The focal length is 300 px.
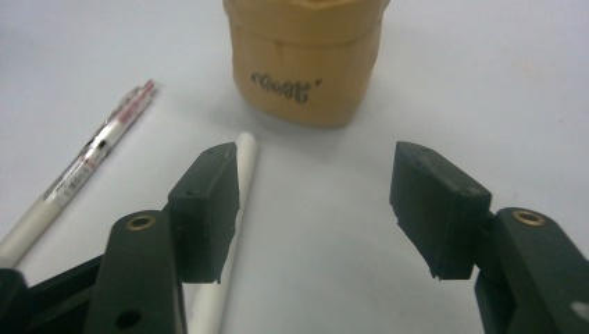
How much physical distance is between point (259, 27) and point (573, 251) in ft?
0.412

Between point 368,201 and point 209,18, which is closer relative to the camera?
point 368,201

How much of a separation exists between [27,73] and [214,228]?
10.03 inches

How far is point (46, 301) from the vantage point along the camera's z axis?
0.204 feet

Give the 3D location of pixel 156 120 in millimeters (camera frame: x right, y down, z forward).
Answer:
(-88, -30, 193)

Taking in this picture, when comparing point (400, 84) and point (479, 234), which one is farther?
point (400, 84)

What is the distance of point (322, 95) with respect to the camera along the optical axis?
15.1 cm

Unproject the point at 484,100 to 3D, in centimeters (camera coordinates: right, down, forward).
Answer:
(11.5, -4.0, 18.2)

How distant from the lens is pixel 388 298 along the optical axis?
0.130 meters

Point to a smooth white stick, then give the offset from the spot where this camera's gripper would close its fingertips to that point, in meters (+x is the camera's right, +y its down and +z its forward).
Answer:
(214, 297), offset (-0.044, 0.052, 0.023)

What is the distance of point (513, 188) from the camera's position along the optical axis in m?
0.151

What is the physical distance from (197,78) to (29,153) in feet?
0.374

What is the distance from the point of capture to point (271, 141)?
178 millimetres

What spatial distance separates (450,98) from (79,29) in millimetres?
296

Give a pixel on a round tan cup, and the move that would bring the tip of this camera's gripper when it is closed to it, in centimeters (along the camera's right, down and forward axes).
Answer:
(306, 59), offset (-0.3, -5.4, 2.2)

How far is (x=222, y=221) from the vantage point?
0.083 metres

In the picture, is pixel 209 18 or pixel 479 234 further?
pixel 209 18

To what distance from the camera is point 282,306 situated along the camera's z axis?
131mm

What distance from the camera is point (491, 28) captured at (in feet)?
0.705
